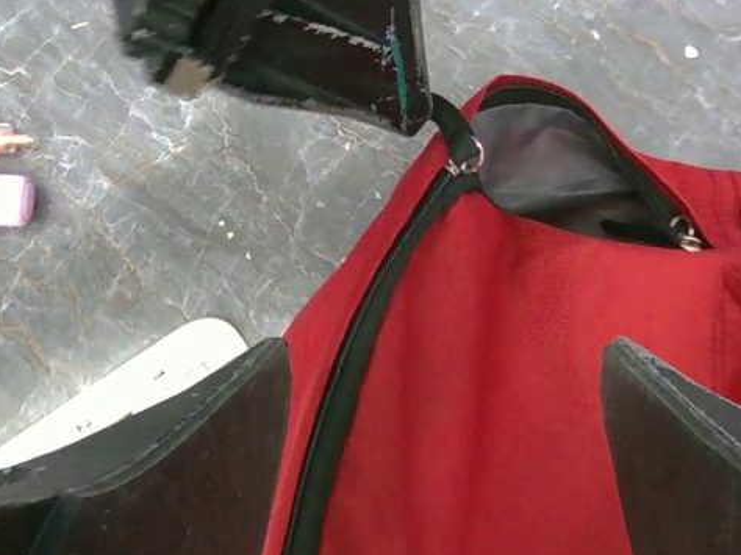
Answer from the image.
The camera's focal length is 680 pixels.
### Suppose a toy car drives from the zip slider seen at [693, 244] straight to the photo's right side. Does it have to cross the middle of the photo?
No.

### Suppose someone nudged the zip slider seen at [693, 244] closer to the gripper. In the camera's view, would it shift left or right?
Left.

